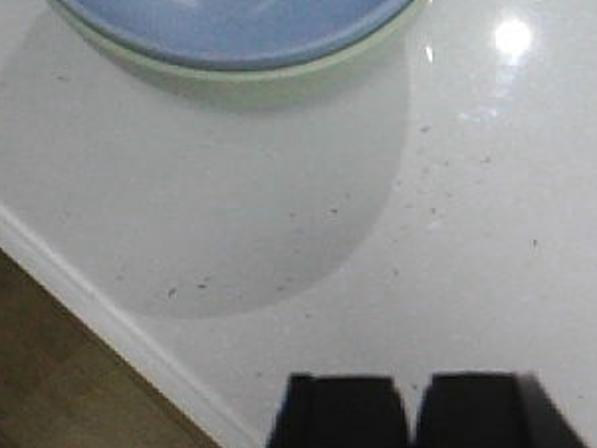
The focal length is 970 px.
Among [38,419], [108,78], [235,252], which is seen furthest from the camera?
[38,419]

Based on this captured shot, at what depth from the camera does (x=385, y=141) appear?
325mm

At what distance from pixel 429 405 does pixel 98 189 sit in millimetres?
231

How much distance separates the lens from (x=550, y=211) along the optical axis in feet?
1.031

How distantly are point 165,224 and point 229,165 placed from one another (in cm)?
2.8

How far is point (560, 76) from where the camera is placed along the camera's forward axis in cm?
33.3

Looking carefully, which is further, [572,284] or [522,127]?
[522,127]

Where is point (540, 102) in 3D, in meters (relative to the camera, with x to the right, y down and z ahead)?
(0.083, -0.042, 0.329)

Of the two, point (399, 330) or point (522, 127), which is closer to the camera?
point (399, 330)

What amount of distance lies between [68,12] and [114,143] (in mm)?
63

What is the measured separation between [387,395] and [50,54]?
10.36 inches

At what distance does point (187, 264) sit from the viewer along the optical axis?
31.1cm

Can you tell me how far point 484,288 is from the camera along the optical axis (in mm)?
306

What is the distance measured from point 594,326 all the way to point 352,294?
76 mm

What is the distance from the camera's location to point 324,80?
1.001ft

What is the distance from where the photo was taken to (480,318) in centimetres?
30.2

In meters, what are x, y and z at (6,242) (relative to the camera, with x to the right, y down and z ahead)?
(-0.090, 0.006, 0.318)

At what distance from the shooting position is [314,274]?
0.309m

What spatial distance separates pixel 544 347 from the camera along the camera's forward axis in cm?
29.8

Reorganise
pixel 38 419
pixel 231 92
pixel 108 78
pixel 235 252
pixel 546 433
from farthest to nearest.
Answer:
pixel 38 419 → pixel 108 78 → pixel 235 252 → pixel 231 92 → pixel 546 433

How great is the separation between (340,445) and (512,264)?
0.219m

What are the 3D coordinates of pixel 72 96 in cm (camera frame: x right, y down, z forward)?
(-7.5, -4.3, 33.5)

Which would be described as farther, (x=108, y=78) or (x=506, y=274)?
(x=108, y=78)
